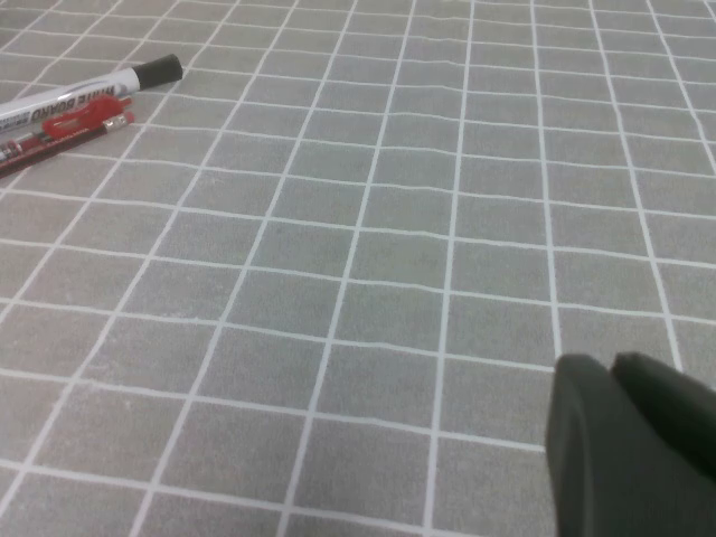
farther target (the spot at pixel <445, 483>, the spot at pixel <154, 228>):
The spot at pixel <154, 228>
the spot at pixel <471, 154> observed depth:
39.6 cm
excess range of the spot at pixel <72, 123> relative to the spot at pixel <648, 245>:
7.6 cm
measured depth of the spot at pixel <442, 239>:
34.0 cm
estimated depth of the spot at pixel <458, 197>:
36.5 cm
